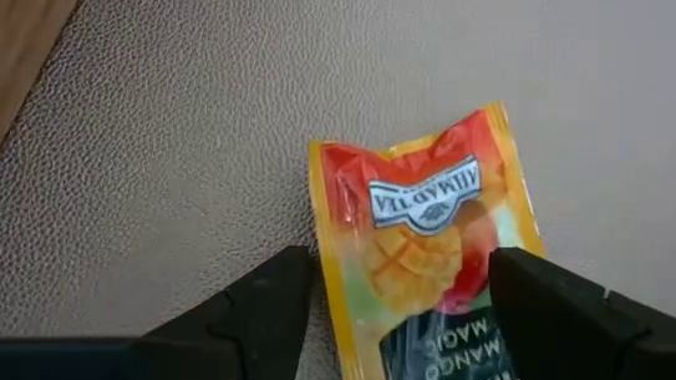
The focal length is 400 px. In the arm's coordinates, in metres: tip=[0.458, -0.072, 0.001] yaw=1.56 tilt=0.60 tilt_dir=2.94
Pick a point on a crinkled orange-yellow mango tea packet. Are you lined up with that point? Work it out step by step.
Crinkled orange-yellow mango tea packet: at (423, 249)
Going straight down, the gripper lands at: (400, 255)
Error right in the image ≈ 0.004 m
Error up in the image ≈ 0.001 m
Image right, in the arm's axes = (cos(yaw), sin(yaw)) = (cos(1.56), sin(1.56)) = (0.011, 1.000)
Image up, in the arm's axes = (-sin(yaw), cos(yaw)) = (-1.000, 0.011)
Move = error right × image right + error up × image up = 0.004 × (0.011, 1.000) + 0.001 × (-1.000, 0.011) = (-0.001, 0.004) m
Goal = tip + move = (0.458, -0.072) + (-0.001, 0.004) = (0.457, -0.068) m
Length of the move = √((-0.001)² + 0.004²) = 0.004 m
Lined up (within 0.02 m)? 0.004 < 0.02, so yes
